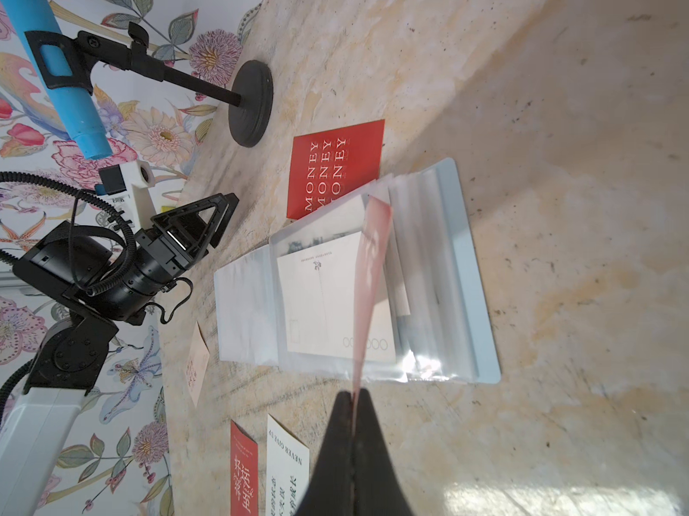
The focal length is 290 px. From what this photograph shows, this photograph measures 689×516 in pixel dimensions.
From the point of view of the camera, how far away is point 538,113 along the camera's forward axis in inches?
6.54

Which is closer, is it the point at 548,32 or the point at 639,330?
the point at 639,330

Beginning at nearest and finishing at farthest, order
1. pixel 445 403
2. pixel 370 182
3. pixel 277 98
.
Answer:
pixel 445 403
pixel 370 182
pixel 277 98

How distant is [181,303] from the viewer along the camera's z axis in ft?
2.132

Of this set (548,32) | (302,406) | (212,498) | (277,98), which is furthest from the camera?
(212,498)

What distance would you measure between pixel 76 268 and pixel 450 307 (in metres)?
0.393

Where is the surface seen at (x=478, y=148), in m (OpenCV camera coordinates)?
(0.091, -0.070, 0.192)

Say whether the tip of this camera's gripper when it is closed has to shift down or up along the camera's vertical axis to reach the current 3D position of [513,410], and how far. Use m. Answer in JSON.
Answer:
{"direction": "down", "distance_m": 0.040}

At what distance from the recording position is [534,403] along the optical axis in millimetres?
171

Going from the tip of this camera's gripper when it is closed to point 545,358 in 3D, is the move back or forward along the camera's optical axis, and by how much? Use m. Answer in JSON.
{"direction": "forward", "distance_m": 0.070}

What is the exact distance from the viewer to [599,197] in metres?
0.147

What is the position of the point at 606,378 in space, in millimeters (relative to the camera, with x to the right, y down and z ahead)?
(135, 58, 148)

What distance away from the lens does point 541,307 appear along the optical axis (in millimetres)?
168

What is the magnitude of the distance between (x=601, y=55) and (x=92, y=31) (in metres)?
0.548

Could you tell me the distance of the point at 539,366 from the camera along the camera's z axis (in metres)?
0.169

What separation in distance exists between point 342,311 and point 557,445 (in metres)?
0.159

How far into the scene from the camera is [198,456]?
60.0 centimetres

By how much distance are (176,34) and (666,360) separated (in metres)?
0.588

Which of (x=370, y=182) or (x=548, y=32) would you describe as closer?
(x=548, y=32)

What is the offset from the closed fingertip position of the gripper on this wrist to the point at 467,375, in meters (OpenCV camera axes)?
(0.082, 0.028, 0.103)

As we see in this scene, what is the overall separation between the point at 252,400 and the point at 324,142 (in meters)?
0.353

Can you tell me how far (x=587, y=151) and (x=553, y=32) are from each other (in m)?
0.070

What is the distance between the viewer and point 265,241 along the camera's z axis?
402mm

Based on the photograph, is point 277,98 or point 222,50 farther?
point 222,50

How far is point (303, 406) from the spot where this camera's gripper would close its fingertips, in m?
0.271

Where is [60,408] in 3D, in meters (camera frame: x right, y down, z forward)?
(-0.304, 0.150, 0.321)

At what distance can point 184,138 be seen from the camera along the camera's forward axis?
0.562 meters
